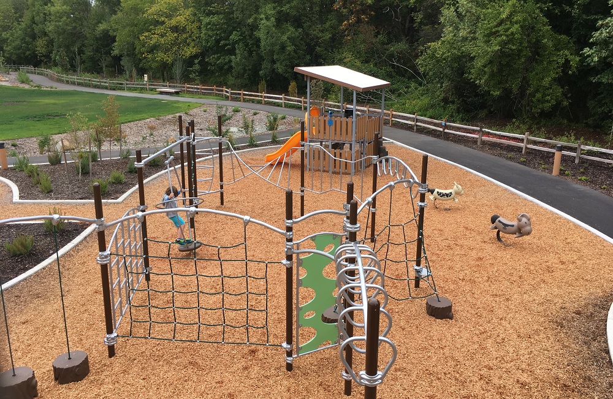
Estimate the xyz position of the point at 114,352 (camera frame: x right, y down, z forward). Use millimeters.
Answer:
(-2356, 1871, 6164)

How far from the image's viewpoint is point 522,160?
17203 millimetres

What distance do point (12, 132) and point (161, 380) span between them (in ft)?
68.9

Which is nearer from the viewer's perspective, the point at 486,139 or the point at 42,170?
the point at 42,170

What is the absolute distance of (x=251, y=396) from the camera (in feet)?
17.8

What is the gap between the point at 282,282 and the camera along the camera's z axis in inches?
322

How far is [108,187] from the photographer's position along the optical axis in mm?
13859

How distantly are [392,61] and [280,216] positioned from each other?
28.9m

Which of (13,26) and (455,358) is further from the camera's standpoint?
(13,26)

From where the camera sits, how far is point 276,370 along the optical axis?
19.4 ft

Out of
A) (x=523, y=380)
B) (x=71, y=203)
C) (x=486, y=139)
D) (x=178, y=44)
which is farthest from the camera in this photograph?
(x=178, y=44)

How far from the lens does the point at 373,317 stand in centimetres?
335

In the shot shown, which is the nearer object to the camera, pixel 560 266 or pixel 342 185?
pixel 560 266

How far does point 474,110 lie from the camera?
91.5 feet

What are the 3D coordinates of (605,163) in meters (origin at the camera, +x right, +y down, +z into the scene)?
(9.85, -1.19, 16.56)

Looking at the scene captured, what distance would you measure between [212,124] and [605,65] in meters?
18.8

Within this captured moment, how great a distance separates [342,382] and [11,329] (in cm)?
454

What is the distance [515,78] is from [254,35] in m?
25.0

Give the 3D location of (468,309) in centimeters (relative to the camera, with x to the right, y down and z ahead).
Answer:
(236, 161, 736)

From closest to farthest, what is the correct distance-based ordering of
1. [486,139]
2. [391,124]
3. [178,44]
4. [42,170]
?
[42,170] < [486,139] < [391,124] < [178,44]

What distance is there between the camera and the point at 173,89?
41.6 meters

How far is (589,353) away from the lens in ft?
20.5

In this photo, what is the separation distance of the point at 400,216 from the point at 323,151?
470cm
